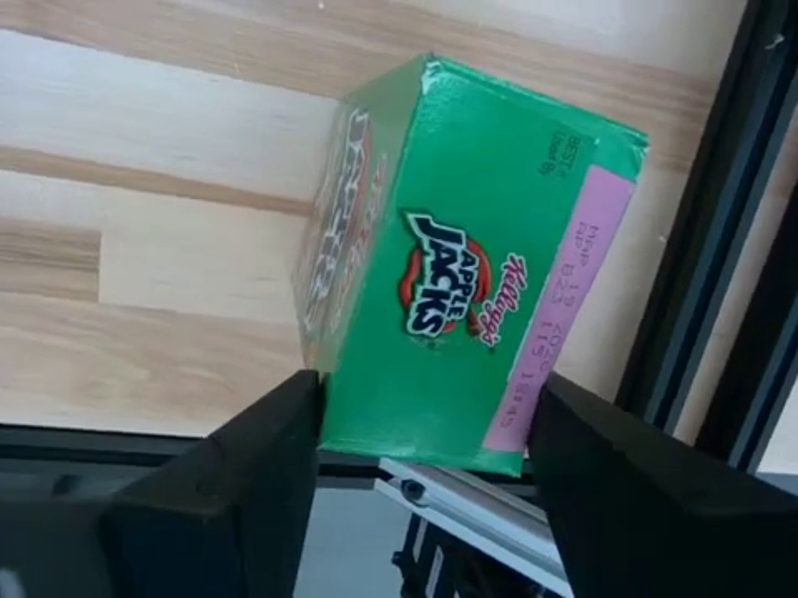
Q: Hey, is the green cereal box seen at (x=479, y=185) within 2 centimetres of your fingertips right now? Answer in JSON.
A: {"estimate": false}
